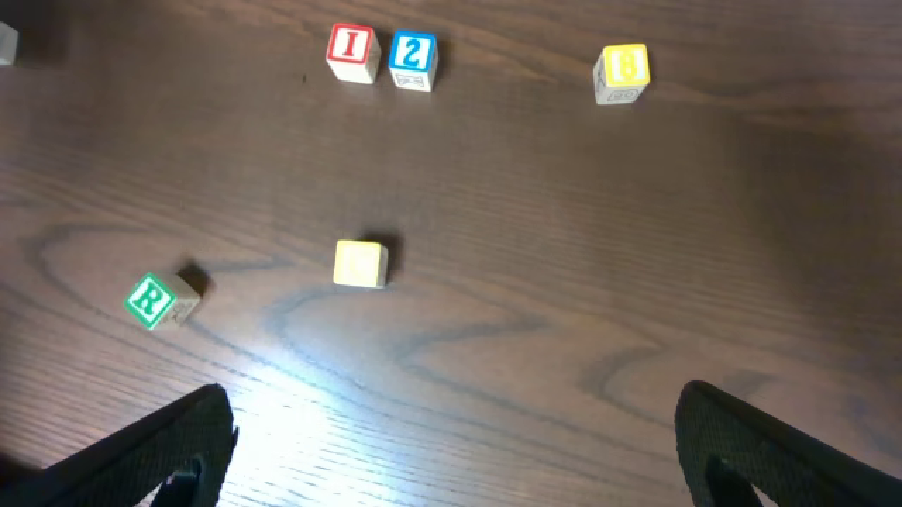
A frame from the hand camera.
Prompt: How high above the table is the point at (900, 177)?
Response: About 0.0 inches

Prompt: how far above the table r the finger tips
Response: About 9.3 inches

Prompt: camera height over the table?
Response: About 13.2 inches

